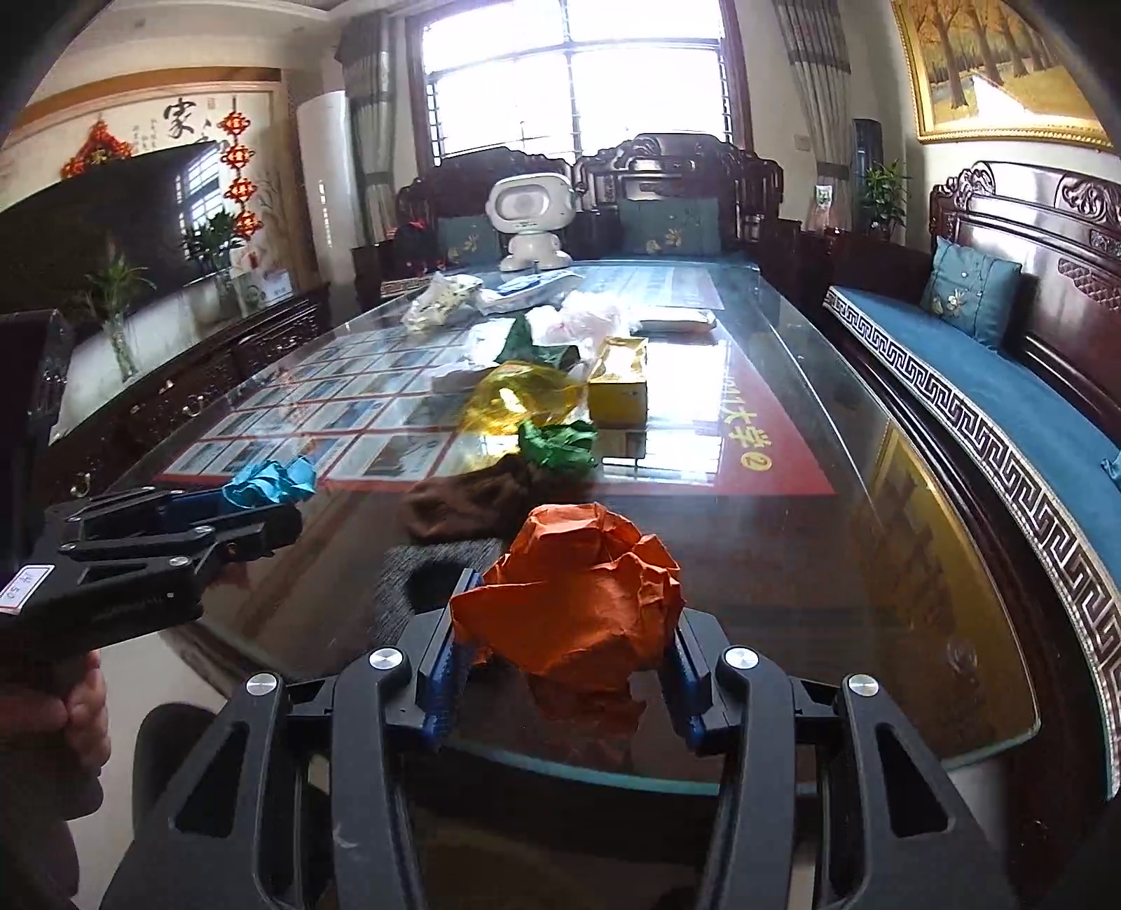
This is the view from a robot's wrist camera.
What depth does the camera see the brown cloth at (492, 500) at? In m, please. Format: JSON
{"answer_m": 0.265}
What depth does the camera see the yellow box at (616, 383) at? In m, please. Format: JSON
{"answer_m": 0.338}
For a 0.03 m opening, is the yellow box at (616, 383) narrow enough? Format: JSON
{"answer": false}
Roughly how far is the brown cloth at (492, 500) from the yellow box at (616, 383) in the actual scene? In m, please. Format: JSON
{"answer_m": 0.144}
